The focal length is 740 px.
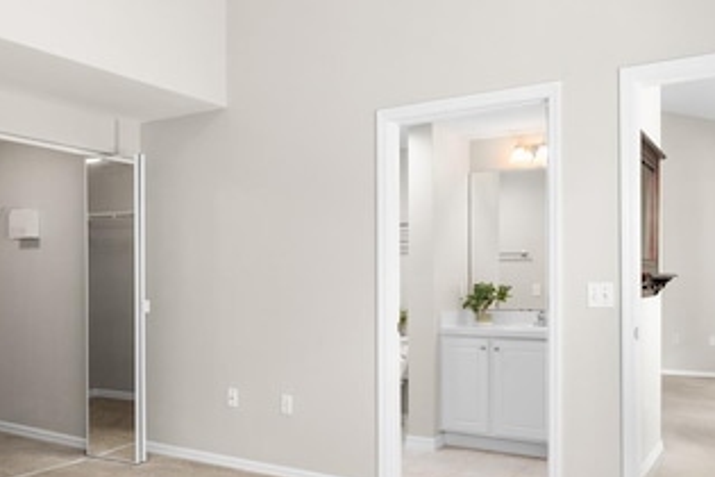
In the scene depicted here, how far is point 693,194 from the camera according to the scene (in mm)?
9316

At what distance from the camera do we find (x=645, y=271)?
4.28m

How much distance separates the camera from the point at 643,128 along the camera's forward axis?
4321 millimetres

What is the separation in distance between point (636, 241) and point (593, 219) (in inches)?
8.5

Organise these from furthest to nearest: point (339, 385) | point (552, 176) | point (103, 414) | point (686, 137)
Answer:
point (686, 137)
point (103, 414)
point (339, 385)
point (552, 176)

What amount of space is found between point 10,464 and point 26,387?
850mm

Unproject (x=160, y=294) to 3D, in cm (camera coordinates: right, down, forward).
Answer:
(-130, 38, 492)

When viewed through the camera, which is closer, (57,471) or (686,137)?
(57,471)

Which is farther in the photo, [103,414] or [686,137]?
[686,137]

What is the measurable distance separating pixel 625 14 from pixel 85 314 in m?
3.73

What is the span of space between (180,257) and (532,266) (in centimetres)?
263

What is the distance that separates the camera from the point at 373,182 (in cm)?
406

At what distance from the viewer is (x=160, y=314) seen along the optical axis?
194 inches

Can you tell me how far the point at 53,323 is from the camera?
5.21 meters

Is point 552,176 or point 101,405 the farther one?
point 101,405

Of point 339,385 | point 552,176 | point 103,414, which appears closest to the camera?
point 552,176

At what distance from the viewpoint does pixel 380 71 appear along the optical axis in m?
4.07

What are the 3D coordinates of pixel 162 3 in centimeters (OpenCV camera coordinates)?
(-107, -128, 419)

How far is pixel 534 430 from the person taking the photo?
4.70m

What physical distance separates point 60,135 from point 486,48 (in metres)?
2.65

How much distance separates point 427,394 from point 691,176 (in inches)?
235

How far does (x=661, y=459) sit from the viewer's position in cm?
476

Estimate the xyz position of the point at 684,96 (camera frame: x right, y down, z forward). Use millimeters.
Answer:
(3604, -1548, 8167)
